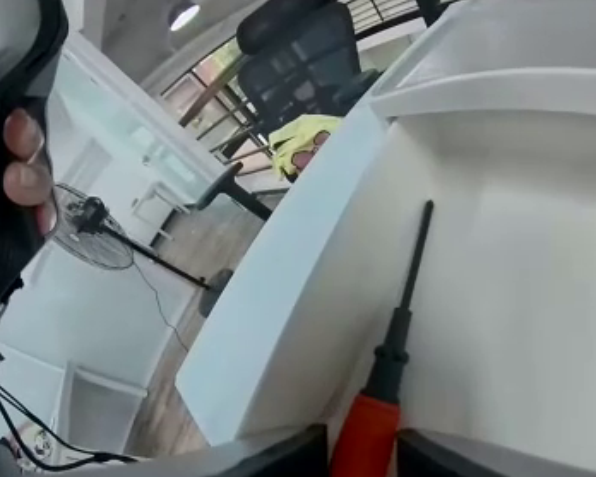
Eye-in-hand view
Pixel (382, 363) has a depth from the camera of 97 mm.
Looking at pixel (579, 344) and the red handle at (358, 460), what sits nearer the lens is pixel (579, 344).
Between pixel (475, 431) and pixel (252, 286), the greater distance from the camera belongs to pixel (252, 286).
Comparing pixel (184, 323) with pixel (238, 214), the nearer to the camera is pixel (184, 323).
From the viewpoint of this photo, pixel (572, 248) is 72 mm away.
The Euclidean distance from pixel (579, 344) to the red handle at (358, 460) measures 101 mm.
